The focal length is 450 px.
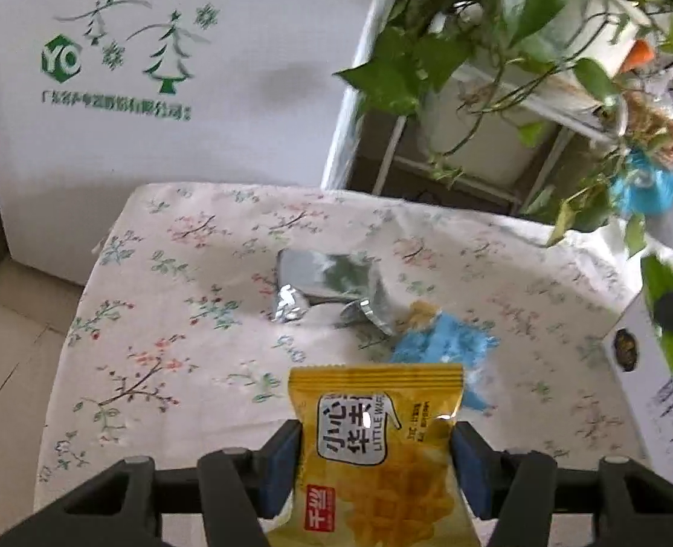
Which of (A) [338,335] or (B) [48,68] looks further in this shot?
(B) [48,68]

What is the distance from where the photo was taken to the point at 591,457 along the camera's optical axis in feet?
0.835

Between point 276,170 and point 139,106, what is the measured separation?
170 mm

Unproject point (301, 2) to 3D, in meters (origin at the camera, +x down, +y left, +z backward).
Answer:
(-0.239, 0.036, -0.342)

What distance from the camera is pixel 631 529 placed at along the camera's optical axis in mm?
54

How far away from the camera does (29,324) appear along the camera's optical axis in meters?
0.573

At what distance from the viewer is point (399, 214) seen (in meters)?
0.460

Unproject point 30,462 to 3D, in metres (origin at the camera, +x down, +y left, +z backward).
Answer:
(0.214, 0.383, -0.421)

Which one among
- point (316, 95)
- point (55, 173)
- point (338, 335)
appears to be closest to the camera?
point (338, 335)

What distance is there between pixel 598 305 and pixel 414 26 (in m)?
0.365

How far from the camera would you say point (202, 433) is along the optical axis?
220 mm

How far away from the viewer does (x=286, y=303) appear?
0.282 m

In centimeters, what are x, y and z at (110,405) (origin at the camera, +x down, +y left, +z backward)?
(6.9, 12.7, -21.9)

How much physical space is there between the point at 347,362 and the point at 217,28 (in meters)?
0.323

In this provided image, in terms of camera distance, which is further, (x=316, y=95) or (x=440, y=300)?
(x=316, y=95)

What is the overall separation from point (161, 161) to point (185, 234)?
0.518 ft

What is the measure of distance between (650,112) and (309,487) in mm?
617

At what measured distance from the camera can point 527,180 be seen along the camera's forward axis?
2.240 ft

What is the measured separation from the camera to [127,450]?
201mm

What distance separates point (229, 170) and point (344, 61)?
16.5 centimetres

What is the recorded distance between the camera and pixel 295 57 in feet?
1.232

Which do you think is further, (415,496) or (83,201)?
(83,201)

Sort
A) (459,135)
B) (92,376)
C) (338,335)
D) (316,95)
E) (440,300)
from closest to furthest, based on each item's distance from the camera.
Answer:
(92,376), (338,335), (440,300), (316,95), (459,135)
